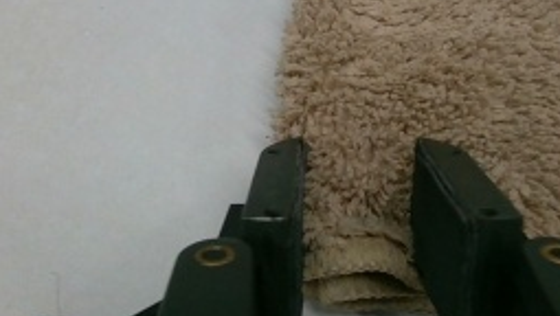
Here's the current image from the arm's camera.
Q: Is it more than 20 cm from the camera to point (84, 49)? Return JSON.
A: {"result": false}
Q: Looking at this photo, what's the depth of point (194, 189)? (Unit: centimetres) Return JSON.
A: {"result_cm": 12.1}
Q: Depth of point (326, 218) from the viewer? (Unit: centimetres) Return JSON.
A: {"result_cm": 9.1}
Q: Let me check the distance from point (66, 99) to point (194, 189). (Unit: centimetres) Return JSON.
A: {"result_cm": 4.5}
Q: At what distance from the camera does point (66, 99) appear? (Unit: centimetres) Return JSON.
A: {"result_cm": 13.4}
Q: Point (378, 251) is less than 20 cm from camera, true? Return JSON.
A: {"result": true}
